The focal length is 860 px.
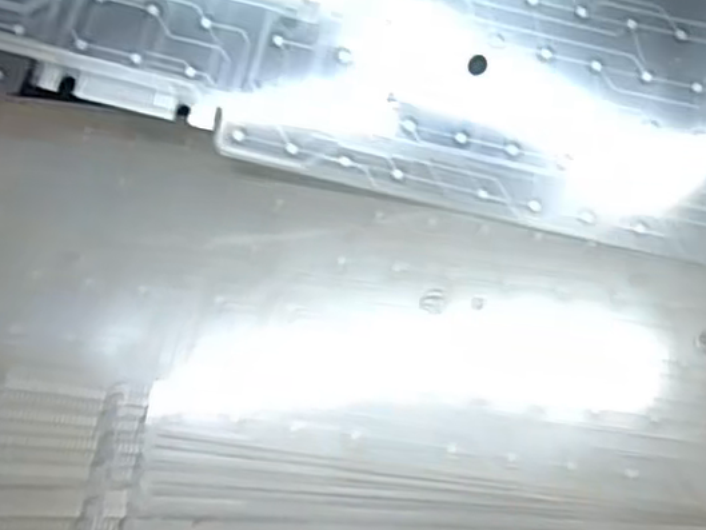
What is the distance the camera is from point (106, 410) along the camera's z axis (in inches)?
11.49

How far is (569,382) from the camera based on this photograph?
0.906 feet

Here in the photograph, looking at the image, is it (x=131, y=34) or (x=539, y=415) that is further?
(x=131, y=34)

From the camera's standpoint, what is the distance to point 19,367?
0.299m

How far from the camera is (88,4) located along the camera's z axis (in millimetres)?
307

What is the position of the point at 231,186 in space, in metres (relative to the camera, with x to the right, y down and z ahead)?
(-0.042, -0.029, 0.310)

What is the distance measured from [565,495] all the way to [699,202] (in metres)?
0.110

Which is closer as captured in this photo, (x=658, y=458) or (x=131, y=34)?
(x=658, y=458)

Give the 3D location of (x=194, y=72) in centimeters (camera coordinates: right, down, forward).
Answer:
(-5.4, -6.8, 30.3)

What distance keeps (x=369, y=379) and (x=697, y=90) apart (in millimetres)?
154

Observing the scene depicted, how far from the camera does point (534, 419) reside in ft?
0.900

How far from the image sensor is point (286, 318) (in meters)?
0.294

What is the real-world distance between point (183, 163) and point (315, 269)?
0.207ft

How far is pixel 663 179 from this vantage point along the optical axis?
292mm

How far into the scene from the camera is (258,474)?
0.282 m

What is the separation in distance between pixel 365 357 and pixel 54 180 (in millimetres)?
130

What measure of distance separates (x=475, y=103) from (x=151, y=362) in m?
0.139

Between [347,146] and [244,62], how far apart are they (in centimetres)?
4.7

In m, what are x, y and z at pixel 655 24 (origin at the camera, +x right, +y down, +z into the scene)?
(0.111, -0.088, 0.297)

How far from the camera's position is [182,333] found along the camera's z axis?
296mm
